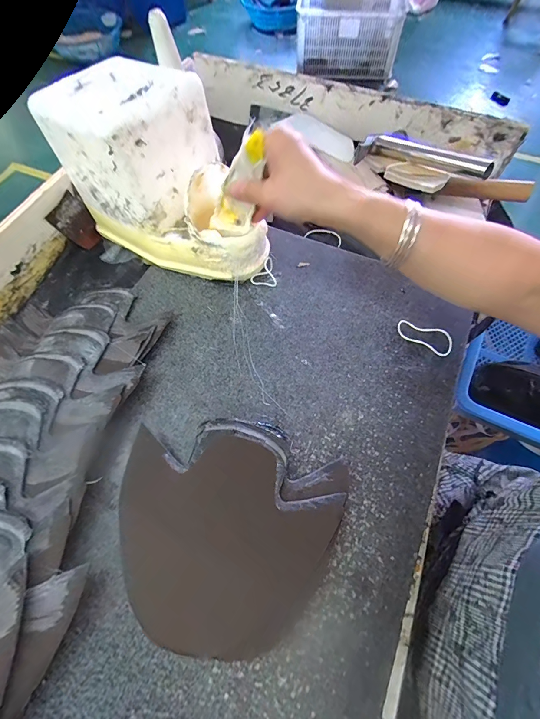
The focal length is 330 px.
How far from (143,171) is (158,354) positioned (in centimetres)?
19.4

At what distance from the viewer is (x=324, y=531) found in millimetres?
299

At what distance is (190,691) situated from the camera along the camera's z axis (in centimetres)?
25.2

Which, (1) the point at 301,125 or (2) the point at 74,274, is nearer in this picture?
(2) the point at 74,274

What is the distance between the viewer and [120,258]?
471 millimetres

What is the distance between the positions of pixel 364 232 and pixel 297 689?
37.9cm

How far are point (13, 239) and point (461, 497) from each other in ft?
2.05

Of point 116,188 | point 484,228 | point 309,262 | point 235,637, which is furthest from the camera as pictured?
point 309,262

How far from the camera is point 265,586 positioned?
0.907 feet

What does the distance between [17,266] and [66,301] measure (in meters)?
0.07

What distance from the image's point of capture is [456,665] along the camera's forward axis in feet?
0.80

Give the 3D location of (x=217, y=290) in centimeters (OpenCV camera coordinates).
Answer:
(-6.7, -8.8, 42.4)

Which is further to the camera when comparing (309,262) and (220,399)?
(309,262)

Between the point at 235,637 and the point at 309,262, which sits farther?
the point at 309,262

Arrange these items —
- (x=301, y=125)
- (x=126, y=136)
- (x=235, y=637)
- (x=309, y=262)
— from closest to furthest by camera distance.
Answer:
(x=235, y=637) < (x=126, y=136) < (x=309, y=262) < (x=301, y=125)

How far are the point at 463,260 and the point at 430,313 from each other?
0.11 m

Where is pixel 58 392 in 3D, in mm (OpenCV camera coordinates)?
(-216, 34, 341)

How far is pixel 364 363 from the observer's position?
1.224 feet

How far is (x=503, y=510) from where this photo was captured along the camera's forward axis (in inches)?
11.65

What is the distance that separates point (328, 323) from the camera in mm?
398

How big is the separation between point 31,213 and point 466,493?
2.086ft

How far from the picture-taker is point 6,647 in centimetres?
24.6

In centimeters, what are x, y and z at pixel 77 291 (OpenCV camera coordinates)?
(-26.4, -9.4, 45.8)
